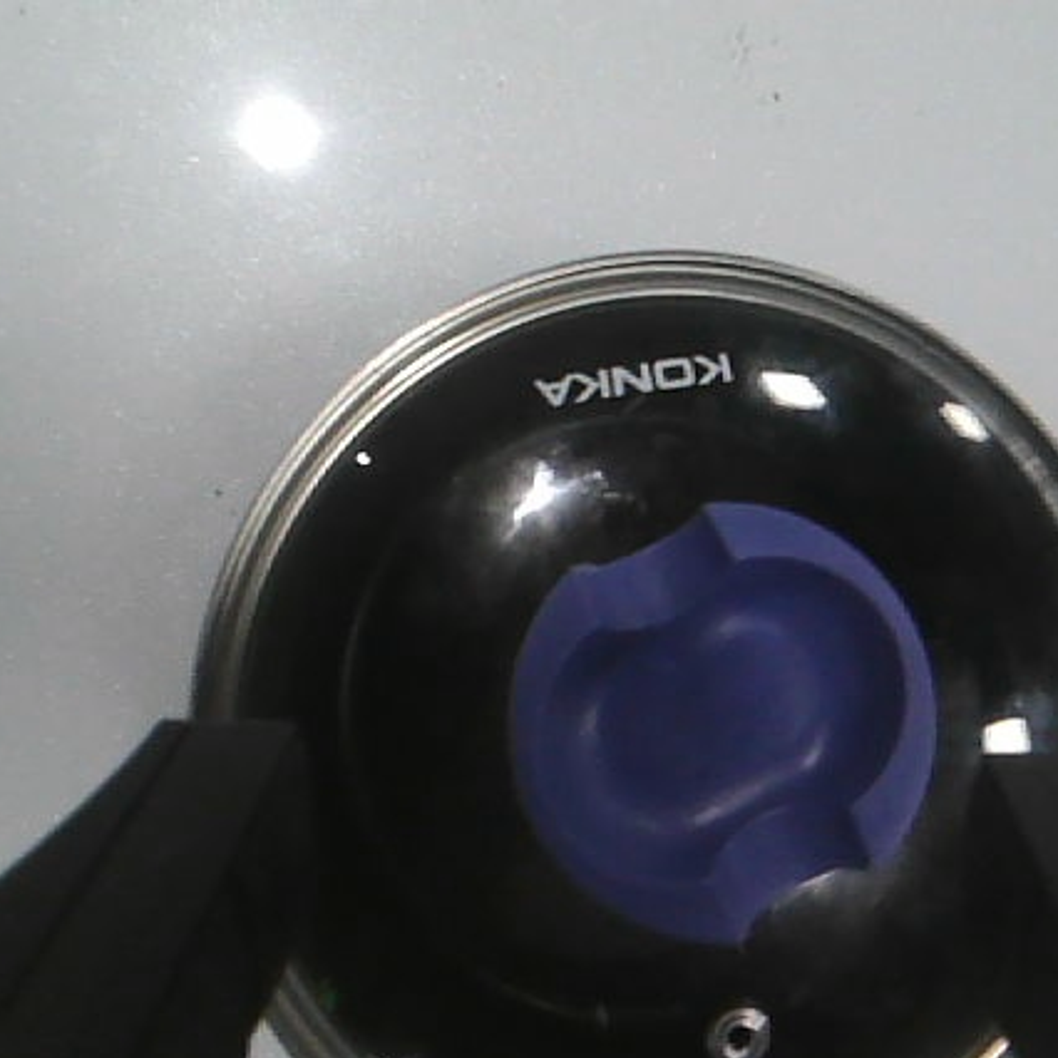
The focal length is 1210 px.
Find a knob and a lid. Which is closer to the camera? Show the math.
Knob: at (721, 718), depth ≈ 17.7 cm
Lid: at (659, 398), depth ≈ 21.7 cm
Comparison: 17.7 < 21.7
Closer: knob
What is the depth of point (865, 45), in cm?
33.1
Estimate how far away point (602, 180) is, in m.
0.320
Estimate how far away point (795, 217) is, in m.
0.322
